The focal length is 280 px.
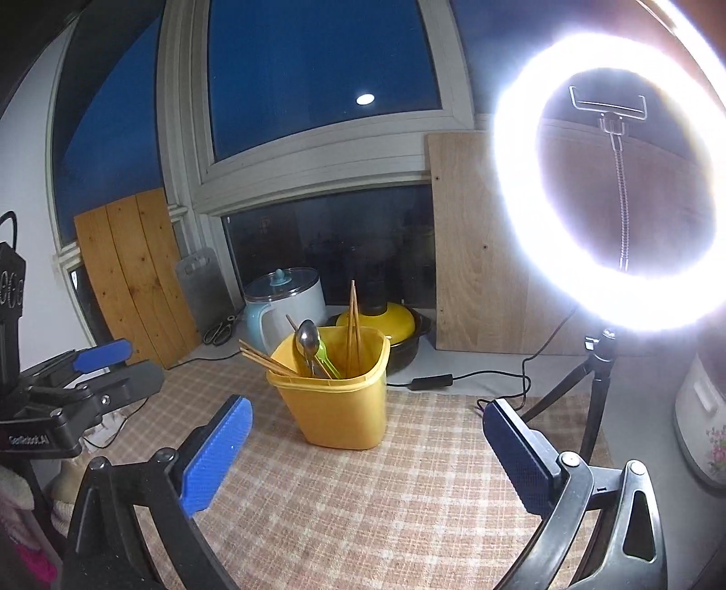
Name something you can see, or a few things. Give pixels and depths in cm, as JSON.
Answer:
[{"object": "green utensil", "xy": [325, 356], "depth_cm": 39.1}, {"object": "yellow-lidded pot", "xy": [386, 320], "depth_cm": 48.2}]

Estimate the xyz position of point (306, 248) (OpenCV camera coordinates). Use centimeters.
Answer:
(-14.9, -17.2, 68.7)

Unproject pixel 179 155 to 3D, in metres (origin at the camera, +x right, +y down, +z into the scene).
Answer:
(-0.526, -0.450, 0.559)

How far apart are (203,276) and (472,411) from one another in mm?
745

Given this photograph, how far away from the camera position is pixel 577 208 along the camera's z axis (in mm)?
357

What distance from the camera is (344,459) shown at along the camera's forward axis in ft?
1.141

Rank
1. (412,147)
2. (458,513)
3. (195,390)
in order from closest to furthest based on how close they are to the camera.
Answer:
(458,513), (412,147), (195,390)

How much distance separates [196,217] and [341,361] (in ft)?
2.046

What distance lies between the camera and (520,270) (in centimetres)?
43.8

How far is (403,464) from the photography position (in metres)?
0.330

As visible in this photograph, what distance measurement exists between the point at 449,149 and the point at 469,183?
0.069 m

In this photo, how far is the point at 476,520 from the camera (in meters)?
0.237

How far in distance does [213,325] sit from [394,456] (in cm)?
64.9

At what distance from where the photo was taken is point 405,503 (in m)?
0.277

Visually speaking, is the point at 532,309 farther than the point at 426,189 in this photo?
No

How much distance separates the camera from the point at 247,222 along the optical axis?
0.700 meters

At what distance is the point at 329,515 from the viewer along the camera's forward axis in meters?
0.271

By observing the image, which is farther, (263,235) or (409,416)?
(263,235)
